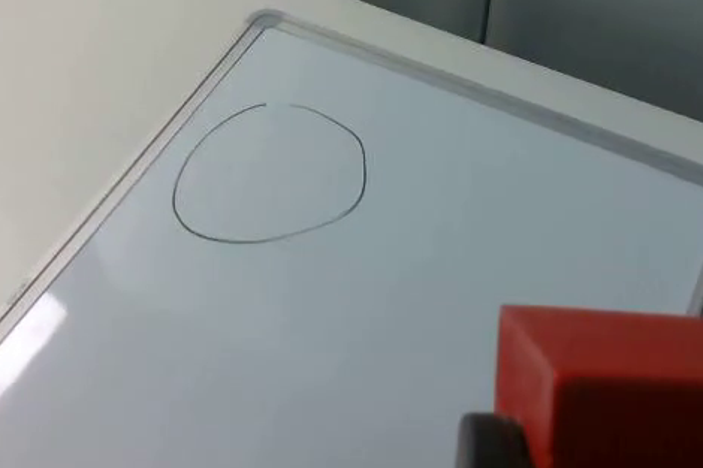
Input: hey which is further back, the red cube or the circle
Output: the circle
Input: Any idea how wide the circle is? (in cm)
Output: 13.0cm
